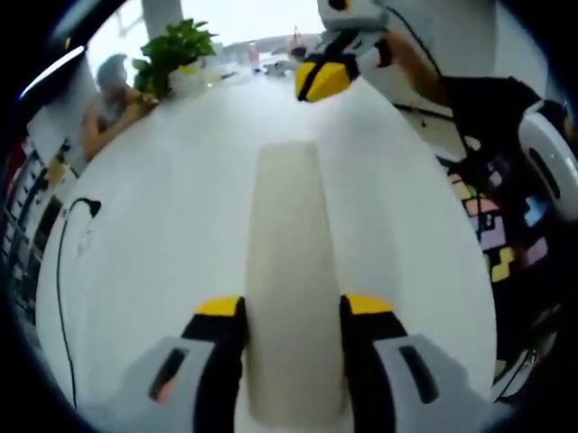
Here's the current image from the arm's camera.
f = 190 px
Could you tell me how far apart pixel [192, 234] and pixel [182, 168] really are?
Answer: 5.1 inches
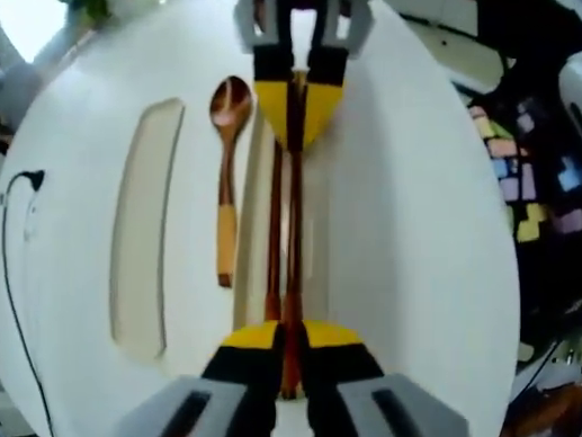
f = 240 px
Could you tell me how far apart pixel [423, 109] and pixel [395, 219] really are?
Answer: 4.8 inches
